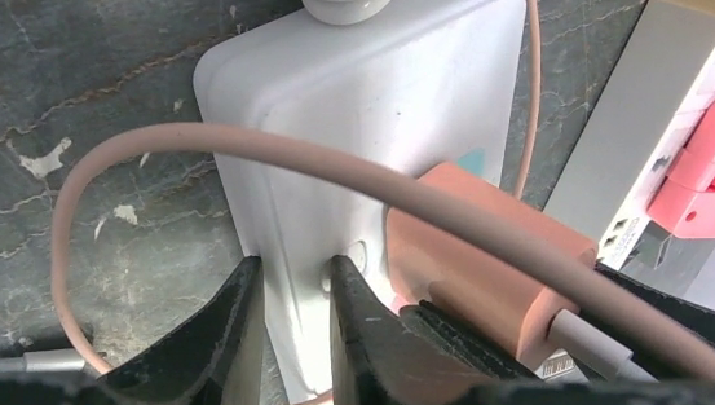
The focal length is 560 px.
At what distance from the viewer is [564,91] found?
23.4 cm

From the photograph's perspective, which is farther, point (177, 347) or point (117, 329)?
point (117, 329)

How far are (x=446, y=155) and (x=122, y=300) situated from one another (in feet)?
0.31

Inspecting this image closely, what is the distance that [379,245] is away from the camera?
15.3 cm

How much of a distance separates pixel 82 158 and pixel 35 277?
32mm

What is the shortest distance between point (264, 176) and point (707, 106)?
0.22 m

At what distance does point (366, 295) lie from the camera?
0.368 ft

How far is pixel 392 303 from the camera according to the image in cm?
16.7

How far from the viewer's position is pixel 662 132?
24.0 cm

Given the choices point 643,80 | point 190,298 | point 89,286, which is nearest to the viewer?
point 89,286

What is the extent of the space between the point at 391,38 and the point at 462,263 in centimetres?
5.4

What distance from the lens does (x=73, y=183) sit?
11.8 centimetres

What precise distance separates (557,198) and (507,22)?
0.16 metres

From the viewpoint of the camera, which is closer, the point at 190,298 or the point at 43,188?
the point at 43,188

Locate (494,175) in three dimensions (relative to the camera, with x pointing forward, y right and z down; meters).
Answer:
(0.172, 0.040, -0.008)

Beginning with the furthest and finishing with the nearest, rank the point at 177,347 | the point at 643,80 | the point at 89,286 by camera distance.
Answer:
the point at 643,80
the point at 89,286
the point at 177,347

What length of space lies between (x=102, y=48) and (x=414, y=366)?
0.278 ft

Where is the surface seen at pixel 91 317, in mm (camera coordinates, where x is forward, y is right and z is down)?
(142, -71, 31)

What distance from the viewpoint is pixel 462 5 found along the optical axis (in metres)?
0.12

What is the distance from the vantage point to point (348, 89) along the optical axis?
0.377 feet

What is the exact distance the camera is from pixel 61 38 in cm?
10.1

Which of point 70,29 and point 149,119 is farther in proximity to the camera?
point 149,119

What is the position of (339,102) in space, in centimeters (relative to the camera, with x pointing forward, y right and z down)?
(11.5, -0.4, -2.1)
